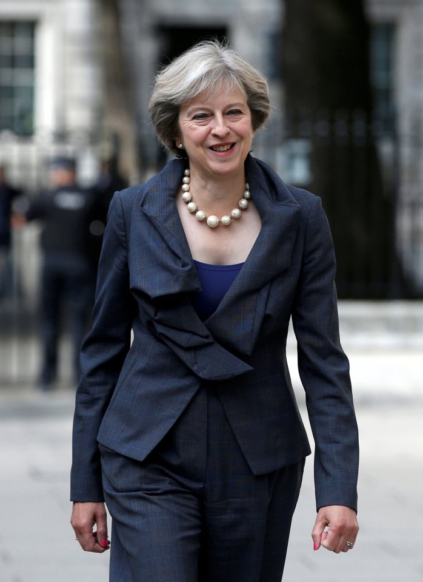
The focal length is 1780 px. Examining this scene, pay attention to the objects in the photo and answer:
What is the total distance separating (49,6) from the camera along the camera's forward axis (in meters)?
25.6

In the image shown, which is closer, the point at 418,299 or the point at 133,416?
the point at 133,416

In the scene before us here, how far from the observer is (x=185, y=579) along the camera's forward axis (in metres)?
3.81

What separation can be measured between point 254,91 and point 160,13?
2721 cm

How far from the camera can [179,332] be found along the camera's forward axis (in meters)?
3.95

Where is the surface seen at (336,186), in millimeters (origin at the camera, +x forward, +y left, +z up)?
(17700, -1242, 1040)

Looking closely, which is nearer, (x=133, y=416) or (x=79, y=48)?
(x=133, y=416)

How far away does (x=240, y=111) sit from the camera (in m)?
4.05

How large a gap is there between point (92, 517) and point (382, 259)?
13967mm

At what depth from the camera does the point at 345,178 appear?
693 inches

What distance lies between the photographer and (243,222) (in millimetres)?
4146

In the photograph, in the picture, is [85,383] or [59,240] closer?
[85,383]

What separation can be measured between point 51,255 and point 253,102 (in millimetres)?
10013

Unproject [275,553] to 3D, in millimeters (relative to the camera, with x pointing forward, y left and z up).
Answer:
(4158, -149, -610)

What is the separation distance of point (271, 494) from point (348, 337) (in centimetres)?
1307

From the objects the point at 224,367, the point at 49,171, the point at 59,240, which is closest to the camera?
the point at 224,367

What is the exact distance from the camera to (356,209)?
17782 millimetres

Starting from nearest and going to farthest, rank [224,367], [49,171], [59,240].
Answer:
[224,367] → [59,240] → [49,171]

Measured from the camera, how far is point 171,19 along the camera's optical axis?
3099 cm

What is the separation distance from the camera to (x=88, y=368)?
4203mm

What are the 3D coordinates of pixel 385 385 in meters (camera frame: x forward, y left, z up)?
(14.47, -1.41, -0.77)

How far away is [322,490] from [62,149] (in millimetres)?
14434

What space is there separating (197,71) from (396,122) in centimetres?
1325
